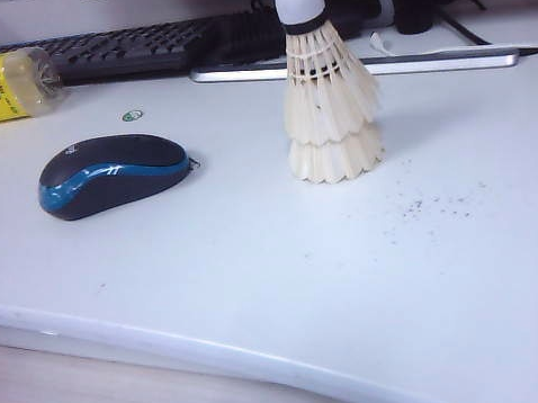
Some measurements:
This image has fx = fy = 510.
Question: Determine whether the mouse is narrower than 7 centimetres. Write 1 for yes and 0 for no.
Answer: 1

